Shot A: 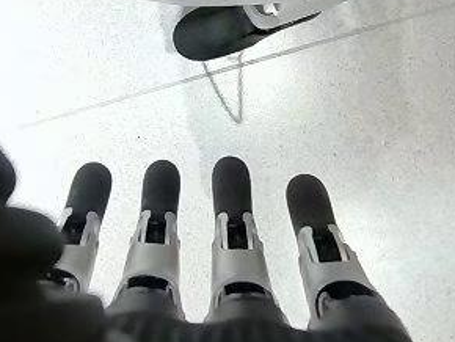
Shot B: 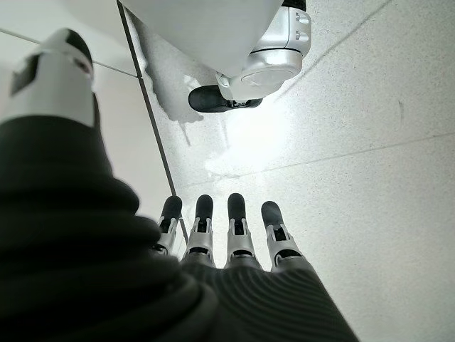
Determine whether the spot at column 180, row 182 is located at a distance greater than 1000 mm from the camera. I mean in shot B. no
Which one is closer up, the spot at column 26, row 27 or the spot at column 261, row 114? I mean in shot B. I'd say the spot at column 26, row 27.
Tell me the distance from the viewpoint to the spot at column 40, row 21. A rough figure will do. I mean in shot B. It's roughly 240 mm from the lens.
